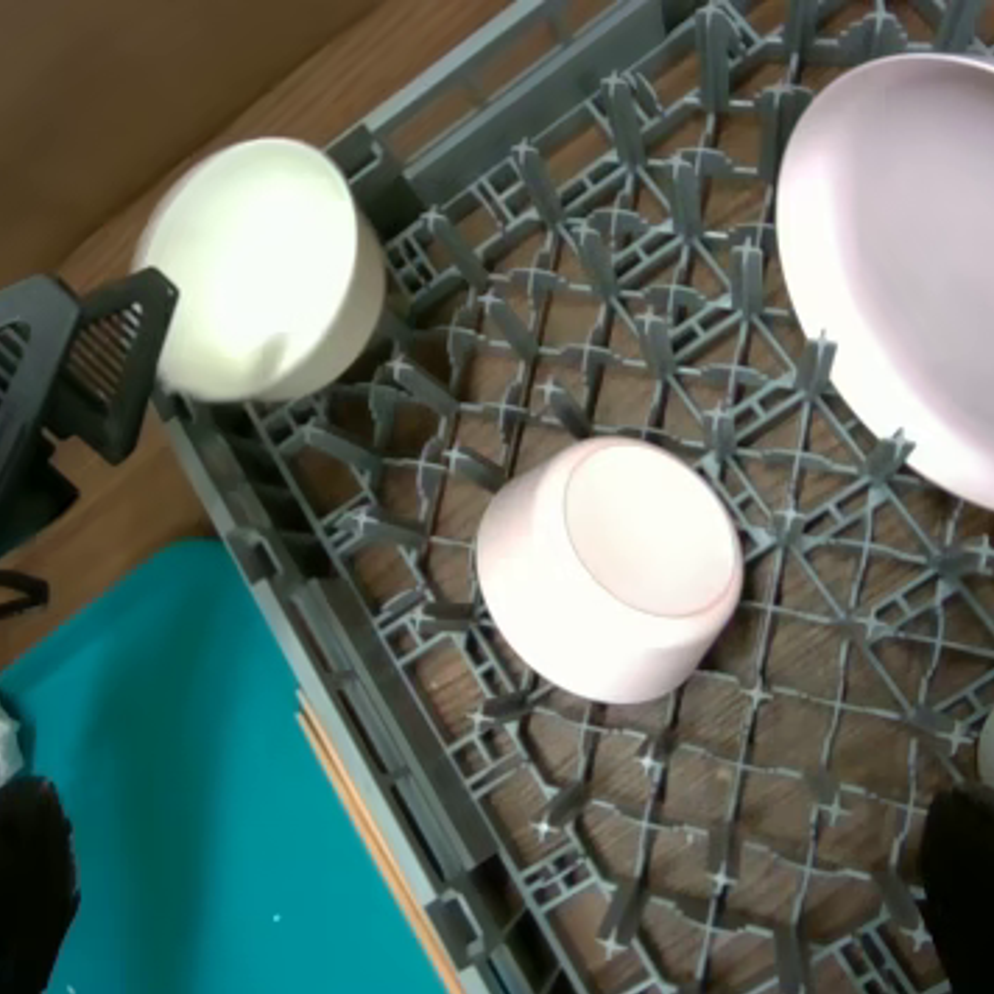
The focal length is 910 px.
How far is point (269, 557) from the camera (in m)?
0.44
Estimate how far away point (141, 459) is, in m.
0.57
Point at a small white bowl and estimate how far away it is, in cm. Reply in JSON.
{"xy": [261, 241], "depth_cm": 40.5}
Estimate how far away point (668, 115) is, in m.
0.48
